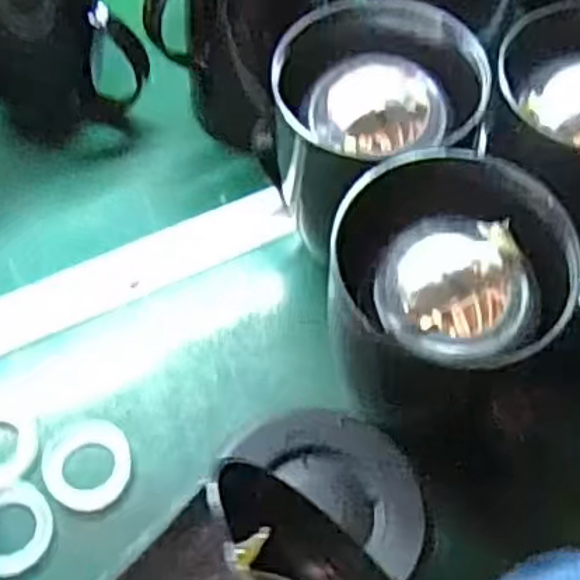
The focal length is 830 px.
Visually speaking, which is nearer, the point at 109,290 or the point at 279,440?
the point at 279,440

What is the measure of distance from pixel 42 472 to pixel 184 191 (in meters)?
0.29

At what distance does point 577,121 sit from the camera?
20.85 inches

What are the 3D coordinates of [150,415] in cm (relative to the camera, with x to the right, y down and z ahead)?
(-10.0, 9.0, 59.3)

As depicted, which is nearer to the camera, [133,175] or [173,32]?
[173,32]

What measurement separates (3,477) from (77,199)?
0.892 ft

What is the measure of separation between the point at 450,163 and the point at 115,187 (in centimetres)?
36.2

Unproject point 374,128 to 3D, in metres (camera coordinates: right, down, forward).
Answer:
(0.054, -0.104, 0.534)

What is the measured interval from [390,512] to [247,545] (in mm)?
197

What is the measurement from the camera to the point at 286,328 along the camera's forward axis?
0.63 meters

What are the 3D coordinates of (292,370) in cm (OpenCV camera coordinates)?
(0.1, 5.9, 61.4)

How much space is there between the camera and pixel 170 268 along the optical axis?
2.168ft

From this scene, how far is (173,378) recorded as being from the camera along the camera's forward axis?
60.8 cm

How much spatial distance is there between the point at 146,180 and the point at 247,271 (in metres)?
0.14

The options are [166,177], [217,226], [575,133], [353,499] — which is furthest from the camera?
[166,177]

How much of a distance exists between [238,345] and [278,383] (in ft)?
0.14

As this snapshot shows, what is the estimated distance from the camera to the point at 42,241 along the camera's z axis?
2.446 feet

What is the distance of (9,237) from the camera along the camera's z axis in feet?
2.42

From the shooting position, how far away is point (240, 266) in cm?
67.4

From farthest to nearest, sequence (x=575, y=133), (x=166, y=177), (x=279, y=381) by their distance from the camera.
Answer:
1. (x=166, y=177)
2. (x=279, y=381)
3. (x=575, y=133)

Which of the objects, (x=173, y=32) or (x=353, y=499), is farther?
(x=173, y=32)

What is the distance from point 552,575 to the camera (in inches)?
17.43

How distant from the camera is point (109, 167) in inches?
29.11
